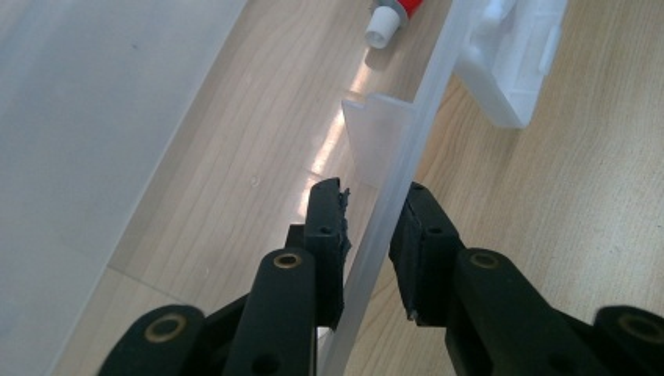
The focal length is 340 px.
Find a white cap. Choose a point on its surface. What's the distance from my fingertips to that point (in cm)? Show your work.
Where the fingertips would meet: pixel (361, 210), depth ~ 11.4 cm
White cap: pixel (386, 21), depth ~ 17.0 cm
Forward = object depth - fingertip depth = 17.0 - 11.4 = 5.6 cm
Right of the fingertips ~ 1.7 cm
Down from the fingertips ~ -9.2 cm
Straight-line distance = sqrt(forward**2 + right**2 + down**2) = sqrt(5.6**2 + 1.7**2 + (-9.2)**2) = 10.9 cm
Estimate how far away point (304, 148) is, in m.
0.18
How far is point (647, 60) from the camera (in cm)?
17.3
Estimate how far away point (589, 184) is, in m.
0.17
